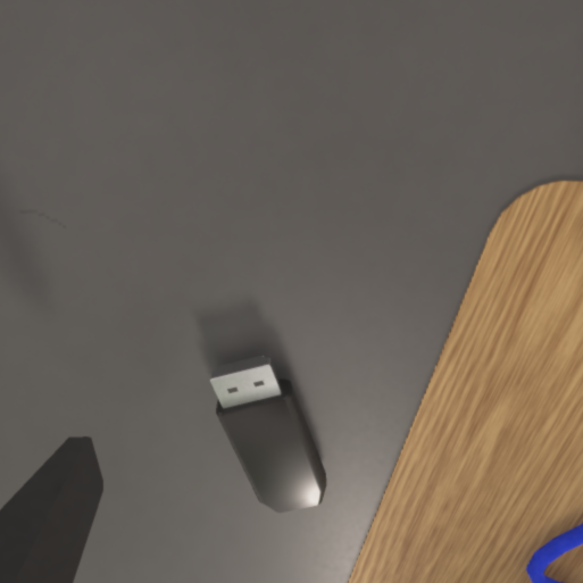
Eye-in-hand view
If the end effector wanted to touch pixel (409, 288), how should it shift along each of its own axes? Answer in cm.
right: 1.3, then up: 3.1, then forward: 1.7
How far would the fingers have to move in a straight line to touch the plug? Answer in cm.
2.0
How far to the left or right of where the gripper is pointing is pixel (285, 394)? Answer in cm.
left: 1.4
